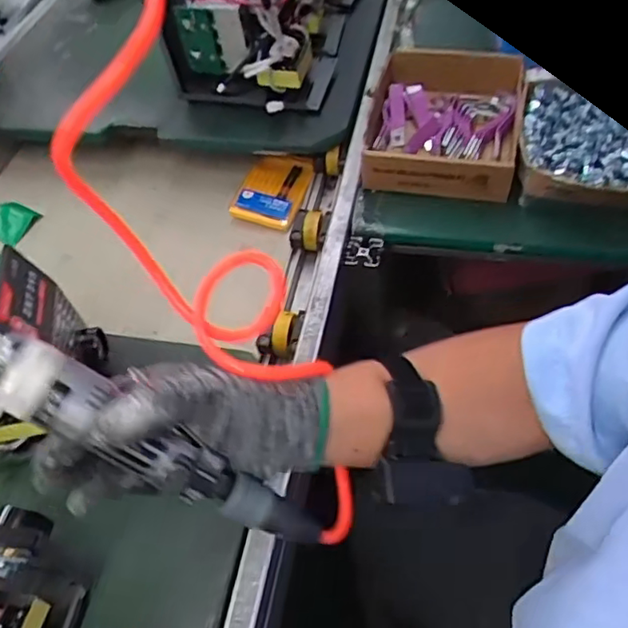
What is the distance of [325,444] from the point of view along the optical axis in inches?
15.83

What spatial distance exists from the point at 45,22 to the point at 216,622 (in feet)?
3.074

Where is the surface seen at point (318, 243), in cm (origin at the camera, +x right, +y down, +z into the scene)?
(0.5, -8.5, 71.4)

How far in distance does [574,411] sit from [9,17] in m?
1.055

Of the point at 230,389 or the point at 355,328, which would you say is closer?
the point at 230,389

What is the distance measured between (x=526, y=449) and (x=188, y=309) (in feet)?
0.886

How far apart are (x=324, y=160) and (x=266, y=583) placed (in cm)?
54.9

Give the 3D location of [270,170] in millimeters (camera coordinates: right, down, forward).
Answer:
(-62, -203, 844)

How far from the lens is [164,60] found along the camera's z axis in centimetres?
74.8

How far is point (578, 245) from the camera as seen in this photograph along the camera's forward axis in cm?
64.9

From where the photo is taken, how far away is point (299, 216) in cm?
73.7

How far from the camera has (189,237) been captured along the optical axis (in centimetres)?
80.1

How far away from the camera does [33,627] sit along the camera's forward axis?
41.0 cm

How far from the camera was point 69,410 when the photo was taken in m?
0.335

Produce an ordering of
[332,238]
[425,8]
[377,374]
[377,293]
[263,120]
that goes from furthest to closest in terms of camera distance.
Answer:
[425,8] → [377,293] → [263,120] → [332,238] → [377,374]

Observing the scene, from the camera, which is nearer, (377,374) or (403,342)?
(377,374)

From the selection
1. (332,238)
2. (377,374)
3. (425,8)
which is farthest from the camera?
(425,8)

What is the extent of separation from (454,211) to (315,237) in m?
0.166

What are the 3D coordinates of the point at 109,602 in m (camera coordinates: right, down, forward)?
(-0.154, 0.217, 0.448)

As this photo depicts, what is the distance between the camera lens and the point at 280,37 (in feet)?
2.432

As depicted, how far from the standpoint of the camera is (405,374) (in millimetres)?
420

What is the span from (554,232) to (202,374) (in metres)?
0.452

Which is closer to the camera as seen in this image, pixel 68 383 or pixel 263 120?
pixel 68 383
